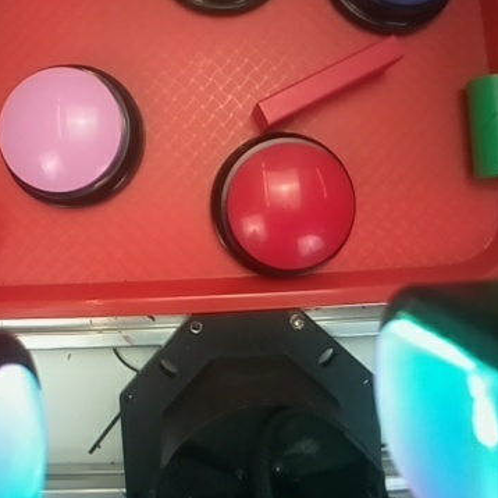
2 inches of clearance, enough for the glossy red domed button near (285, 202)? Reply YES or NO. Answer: NO.
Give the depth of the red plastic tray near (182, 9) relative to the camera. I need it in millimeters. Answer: Approximately 295 millimeters.
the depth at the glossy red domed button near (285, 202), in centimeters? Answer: Approximately 25 centimeters.
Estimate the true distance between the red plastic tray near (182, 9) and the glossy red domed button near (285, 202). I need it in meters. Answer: Approximately 0.14 meters.
